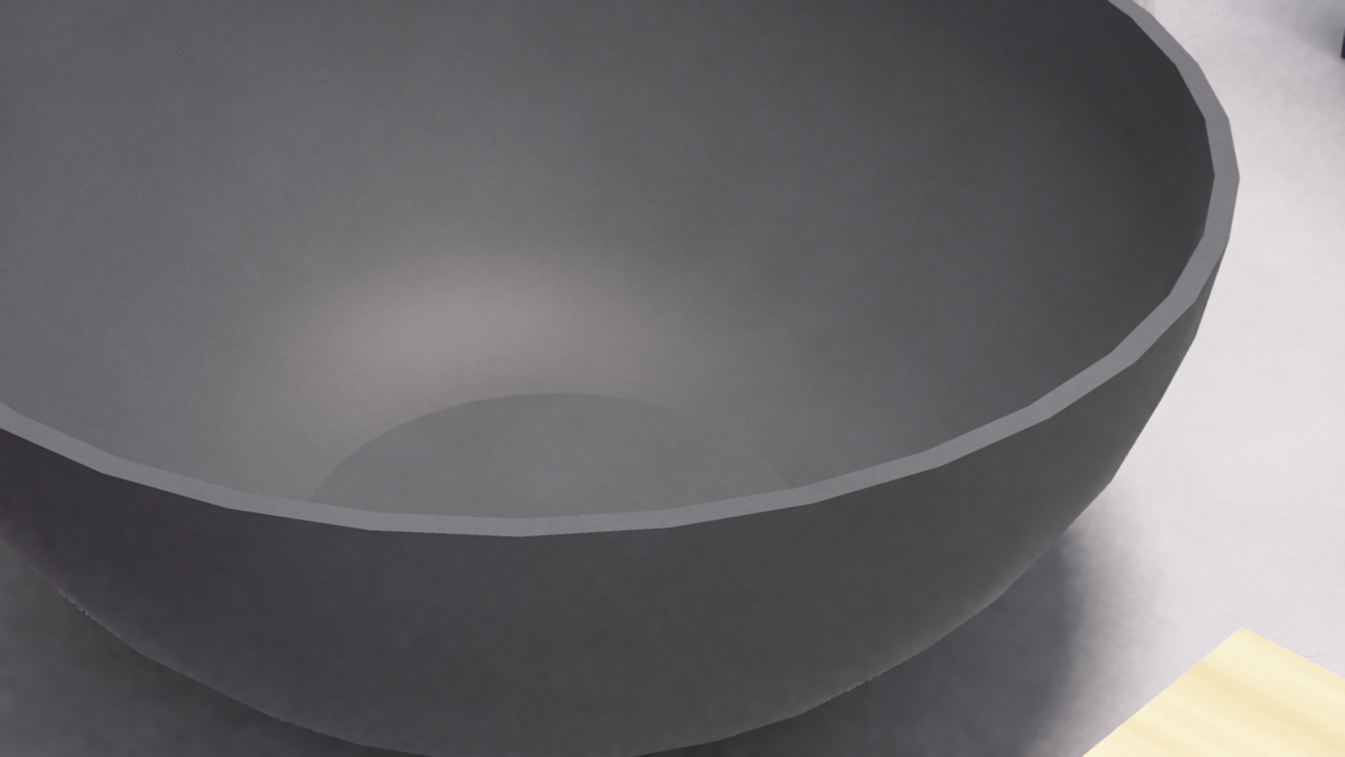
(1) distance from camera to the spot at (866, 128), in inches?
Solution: 16.7 in.
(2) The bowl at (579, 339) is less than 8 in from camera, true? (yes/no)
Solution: No.
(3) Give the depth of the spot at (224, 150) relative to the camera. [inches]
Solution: 16.5 in.
